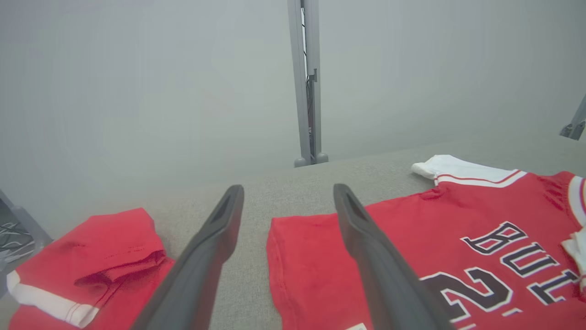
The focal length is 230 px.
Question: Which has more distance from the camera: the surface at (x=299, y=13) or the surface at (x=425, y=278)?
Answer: the surface at (x=299, y=13)

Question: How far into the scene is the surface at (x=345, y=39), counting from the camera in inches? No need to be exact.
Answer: 24 inches

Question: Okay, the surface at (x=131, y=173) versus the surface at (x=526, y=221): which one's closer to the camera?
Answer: the surface at (x=526, y=221)

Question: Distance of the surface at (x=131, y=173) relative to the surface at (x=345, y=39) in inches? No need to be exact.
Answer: 29 inches

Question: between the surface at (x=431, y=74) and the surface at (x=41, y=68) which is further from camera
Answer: the surface at (x=431, y=74)

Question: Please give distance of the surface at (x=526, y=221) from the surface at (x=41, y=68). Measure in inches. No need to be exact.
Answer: 39 inches

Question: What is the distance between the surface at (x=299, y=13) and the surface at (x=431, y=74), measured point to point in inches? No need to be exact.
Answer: 17 inches

